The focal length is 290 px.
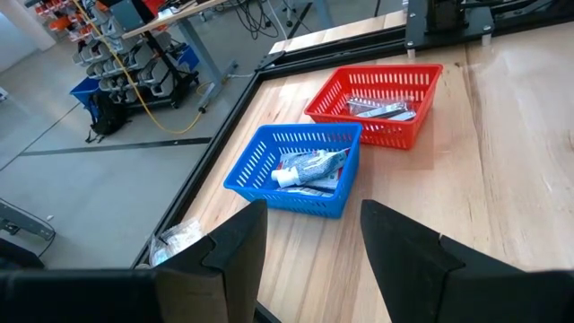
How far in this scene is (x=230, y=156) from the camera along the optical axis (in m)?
0.500

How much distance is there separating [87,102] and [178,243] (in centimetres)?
384.6

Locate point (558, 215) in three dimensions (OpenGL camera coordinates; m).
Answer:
(0.234, -0.045, -0.251)

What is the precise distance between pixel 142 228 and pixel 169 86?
5.313 ft

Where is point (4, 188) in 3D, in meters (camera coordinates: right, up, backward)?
(-3.212, -0.276, -3.237)

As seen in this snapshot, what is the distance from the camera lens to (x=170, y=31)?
3.237 meters

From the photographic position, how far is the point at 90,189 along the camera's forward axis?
251.3 centimetres

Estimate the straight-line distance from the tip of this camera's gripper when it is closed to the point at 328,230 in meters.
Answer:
0.228

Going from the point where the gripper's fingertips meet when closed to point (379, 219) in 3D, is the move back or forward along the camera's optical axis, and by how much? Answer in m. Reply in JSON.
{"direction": "back", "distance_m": 0.022}

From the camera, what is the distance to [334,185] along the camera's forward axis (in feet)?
1.154

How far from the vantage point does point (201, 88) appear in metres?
3.087

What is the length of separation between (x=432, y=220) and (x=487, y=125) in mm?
147

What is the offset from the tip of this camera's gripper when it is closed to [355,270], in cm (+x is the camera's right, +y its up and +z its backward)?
(5.5, -8.6, -17.6)

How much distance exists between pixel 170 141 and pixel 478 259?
2734 mm

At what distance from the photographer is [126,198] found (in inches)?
86.29

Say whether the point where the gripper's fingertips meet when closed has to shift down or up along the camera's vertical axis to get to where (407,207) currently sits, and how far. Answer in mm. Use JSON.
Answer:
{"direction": "down", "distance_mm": 27}

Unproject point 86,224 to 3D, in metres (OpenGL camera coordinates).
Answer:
(-1.525, -0.454, -2.160)

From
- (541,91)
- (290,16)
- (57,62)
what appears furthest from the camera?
(57,62)

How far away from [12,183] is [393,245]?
14.733 ft

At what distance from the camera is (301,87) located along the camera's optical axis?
1.858ft

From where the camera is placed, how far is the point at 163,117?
9.739ft

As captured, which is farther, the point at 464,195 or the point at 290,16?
the point at 290,16

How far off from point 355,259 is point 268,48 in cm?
315.6

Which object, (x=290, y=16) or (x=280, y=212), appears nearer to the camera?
(x=280, y=212)

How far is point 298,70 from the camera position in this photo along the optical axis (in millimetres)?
602

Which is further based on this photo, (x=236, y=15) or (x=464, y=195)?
(x=236, y=15)

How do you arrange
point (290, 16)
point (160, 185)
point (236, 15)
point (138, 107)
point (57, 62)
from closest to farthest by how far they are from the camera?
1. point (160, 185)
2. point (138, 107)
3. point (290, 16)
4. point (236, 15)
5. point (57, 62)
